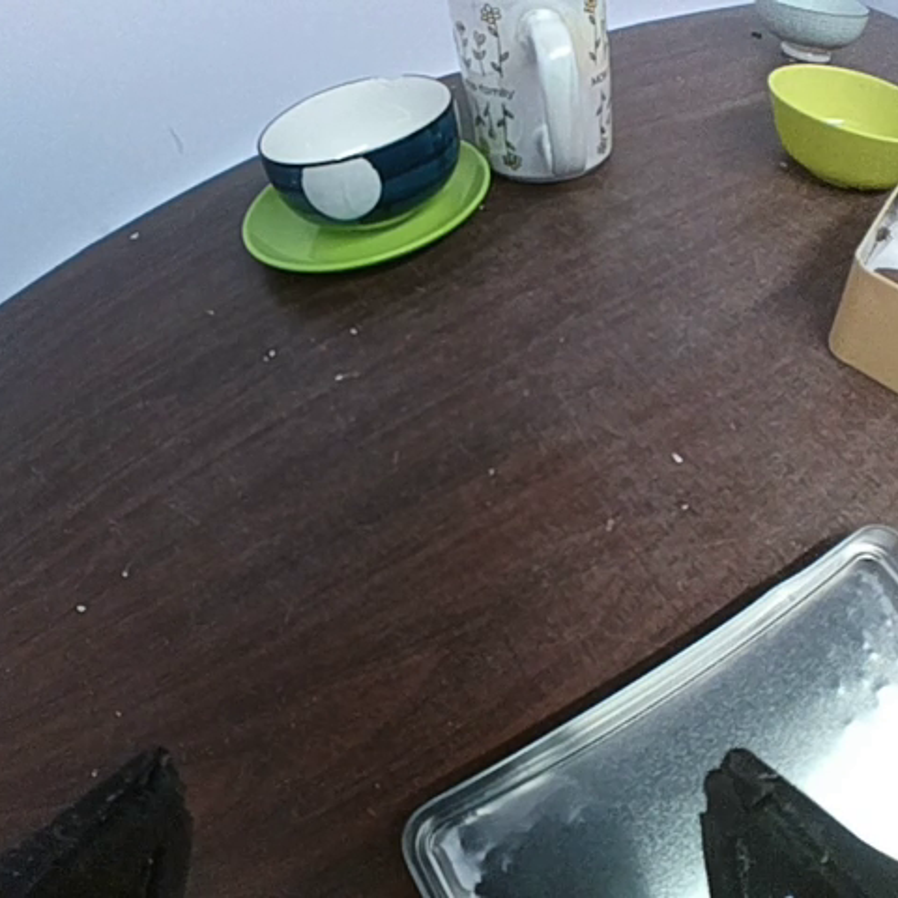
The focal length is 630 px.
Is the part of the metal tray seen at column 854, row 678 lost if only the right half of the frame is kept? No
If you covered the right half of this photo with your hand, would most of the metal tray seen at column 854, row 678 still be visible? No
